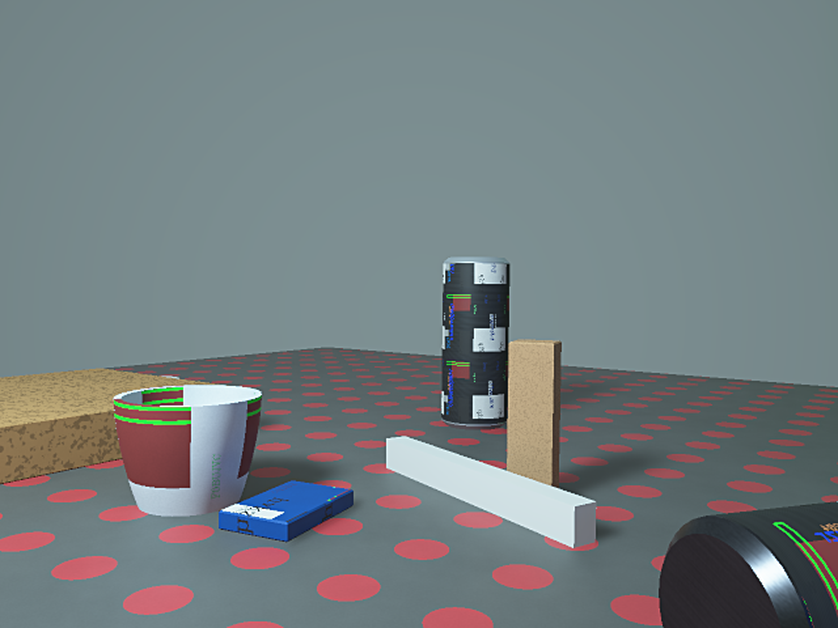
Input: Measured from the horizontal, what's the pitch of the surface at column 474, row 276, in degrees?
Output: ~90°
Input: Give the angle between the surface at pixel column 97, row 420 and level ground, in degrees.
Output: ~89°
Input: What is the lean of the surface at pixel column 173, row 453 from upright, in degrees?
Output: ~10°
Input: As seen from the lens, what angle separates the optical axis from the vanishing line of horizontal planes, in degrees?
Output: ~2°
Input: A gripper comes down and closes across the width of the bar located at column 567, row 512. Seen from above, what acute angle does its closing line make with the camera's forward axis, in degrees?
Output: ~57°
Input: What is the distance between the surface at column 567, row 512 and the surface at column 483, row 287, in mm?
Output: ~259mm
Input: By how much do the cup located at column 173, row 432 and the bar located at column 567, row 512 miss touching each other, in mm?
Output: ~87mm
